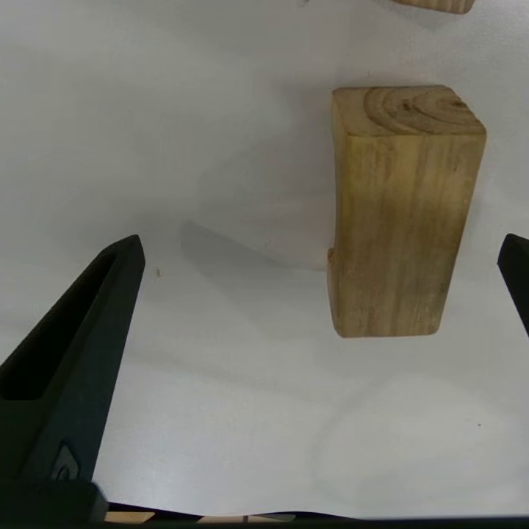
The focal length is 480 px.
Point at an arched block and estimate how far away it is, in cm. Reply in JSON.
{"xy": [401, 213], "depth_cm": 10.7}
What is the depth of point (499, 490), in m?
0.265
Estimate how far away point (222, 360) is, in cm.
18.1
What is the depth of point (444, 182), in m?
0.103
